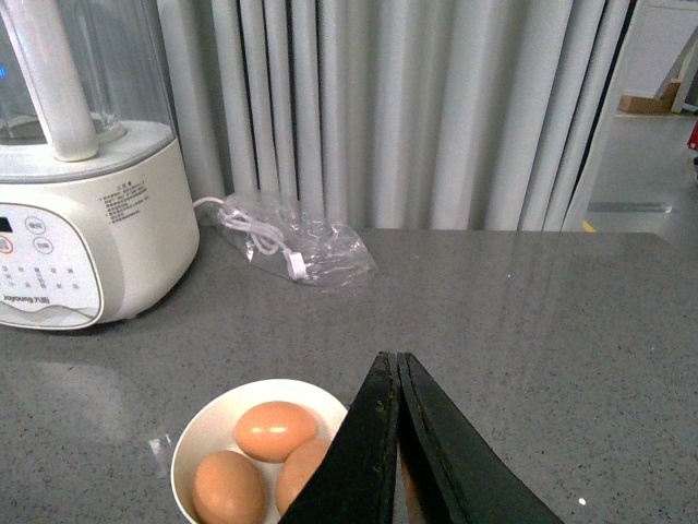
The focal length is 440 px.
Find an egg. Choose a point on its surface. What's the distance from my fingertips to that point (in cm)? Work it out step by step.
Where the fingertips would meet: at (384, 364), depth ≈ 10.0 cm
Egg: at (229, 485), depth ≈ 26.3 cm
Forward = object depth - fingertip depth = 26.3 - 10.0 = 16.3 cm
Right of the fingertips ≈ -8.1 cm
Down from the fingertips ≈ 11.1 cm
Straight-line distance = sqrt(forward^2 + right^2 + down^2) = sqrt(16.3^2 + (-8.1)^2 + 11.1^2) = 21.3 cm
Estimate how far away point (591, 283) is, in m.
0.536
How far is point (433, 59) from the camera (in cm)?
57.0
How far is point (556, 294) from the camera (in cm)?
51.5
